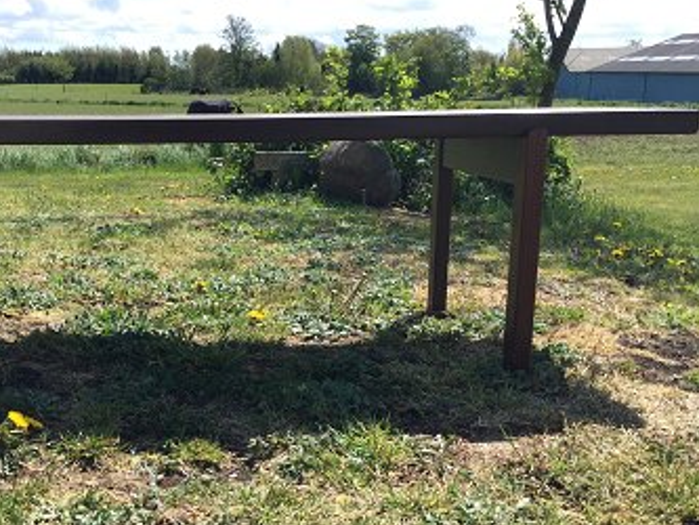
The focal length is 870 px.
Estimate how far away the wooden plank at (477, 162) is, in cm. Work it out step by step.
Edge pixels: (442, 150), (521, 162)
Actual span ≈ 37.6 cm
Span in the image = sqrt((521 - 442)^2 + (162 - 150)^2) = 80 px
Distance from the camera = focal length * actual span / span in the image = 870 * 37.6 / 80 = 408.9 cm
